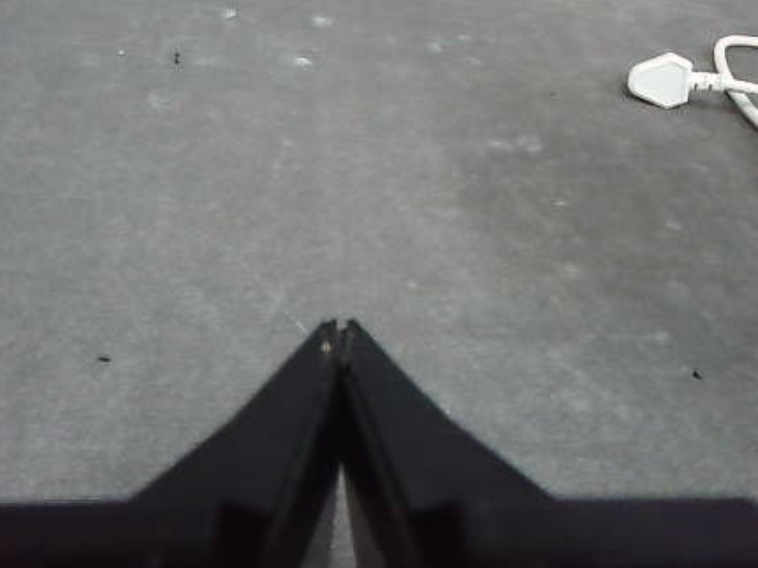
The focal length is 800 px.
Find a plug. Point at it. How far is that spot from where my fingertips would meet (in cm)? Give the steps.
Where the fingertips would meet: pixel (338, 347), depth ≈ 13.3 cm
Plug: pixel (660, 80), depth ≈ 50.7 cm
Ahead = object depth − fingertip depth = 50.7 − 13.3 = 37.4 cm
Right of the fingertips ≈ 20.3 cm
Down from the fingertips ≈ -9.4 cm
Total distance = √(ahead² + right² + down²) = √(37.4² + 20.3² + (-9.4)²) = 43.6 cm
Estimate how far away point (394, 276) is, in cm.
33.4
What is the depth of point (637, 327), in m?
0.327
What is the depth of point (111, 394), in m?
0.264
